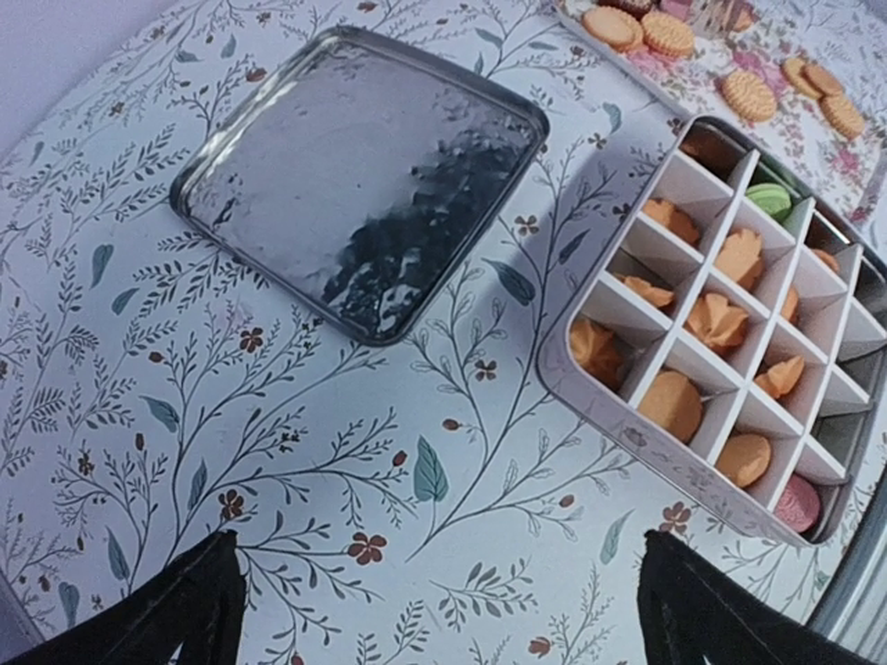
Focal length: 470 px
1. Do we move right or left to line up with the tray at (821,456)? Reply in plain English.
Horizontally, the tray at (821,456) is offset from the gripper to the right.
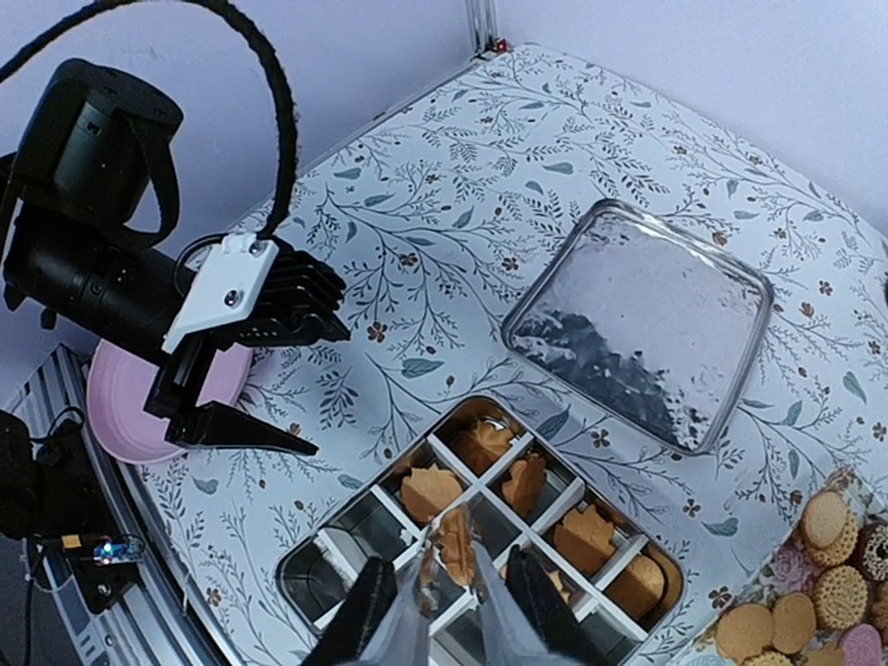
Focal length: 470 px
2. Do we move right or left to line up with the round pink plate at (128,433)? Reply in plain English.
Horizontally, the round pink plate at (128,433) is offset from the gripper to the left.
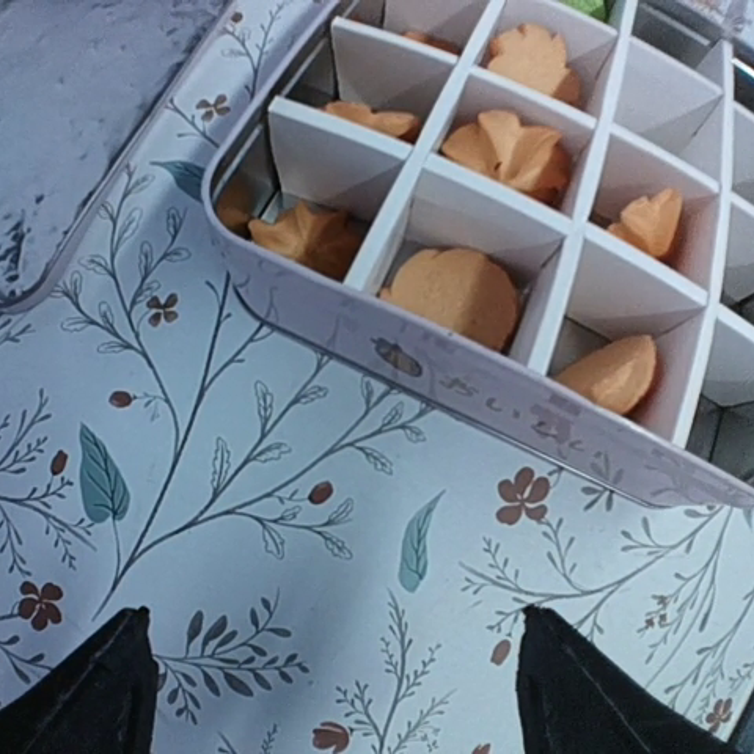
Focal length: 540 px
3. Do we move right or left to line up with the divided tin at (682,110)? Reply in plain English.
Horizontally, the divided tin at (682,110) is offset from the gripper to the right.
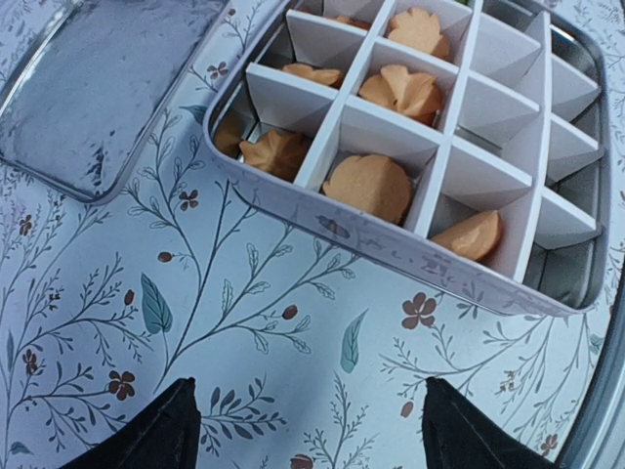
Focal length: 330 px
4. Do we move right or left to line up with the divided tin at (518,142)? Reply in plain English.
Horizontally, the divided tin at (518,142) is offset from the gripper to the right.
